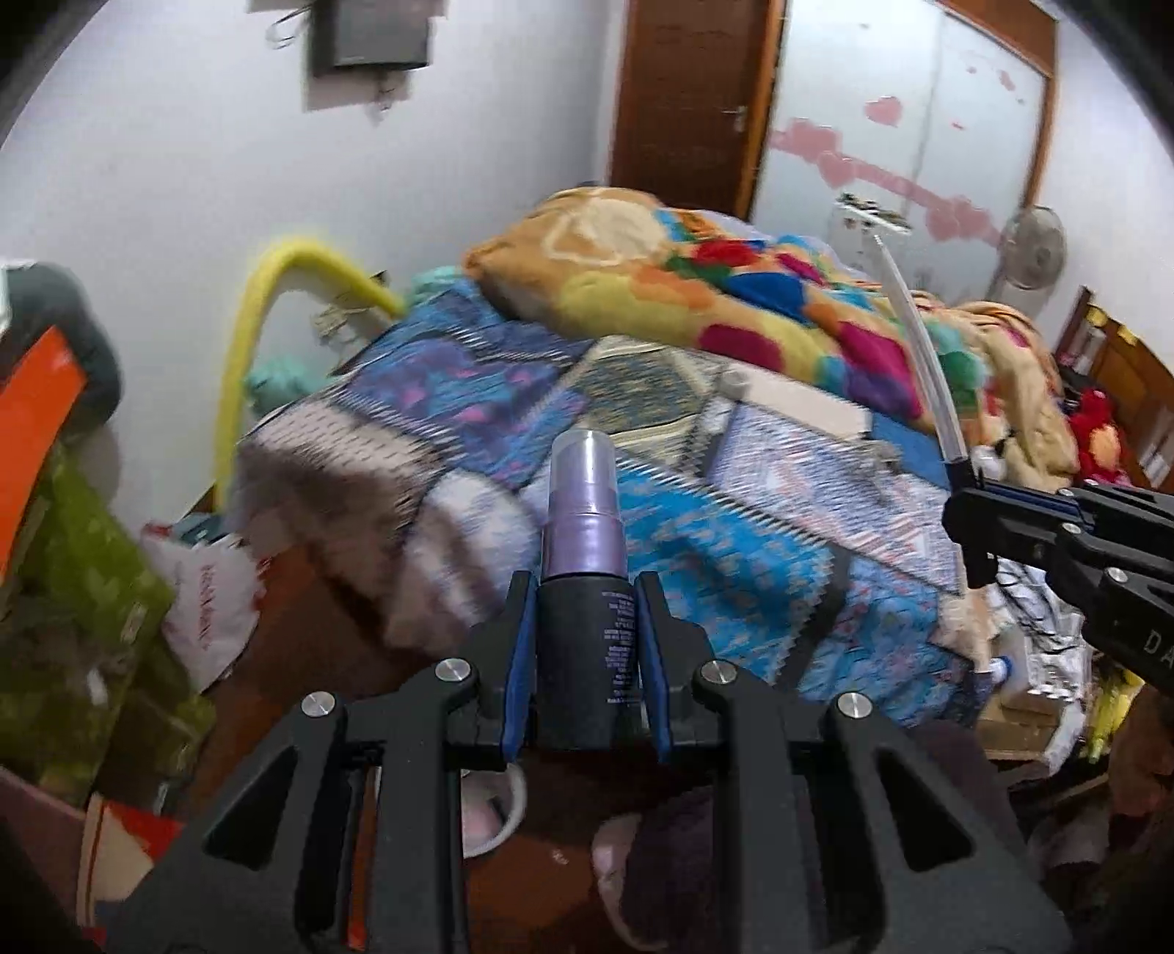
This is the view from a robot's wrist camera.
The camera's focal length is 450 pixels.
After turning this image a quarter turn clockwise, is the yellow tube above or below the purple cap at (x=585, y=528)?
above

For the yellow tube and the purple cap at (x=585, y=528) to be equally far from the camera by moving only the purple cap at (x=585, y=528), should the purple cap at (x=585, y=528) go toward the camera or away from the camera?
away from the camera

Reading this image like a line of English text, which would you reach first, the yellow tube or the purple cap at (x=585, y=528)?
the yellow tube

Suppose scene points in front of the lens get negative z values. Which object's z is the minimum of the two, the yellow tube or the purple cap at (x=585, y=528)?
the yellow tube

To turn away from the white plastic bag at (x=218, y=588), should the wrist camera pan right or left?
right

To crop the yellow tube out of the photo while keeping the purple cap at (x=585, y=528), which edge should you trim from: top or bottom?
top

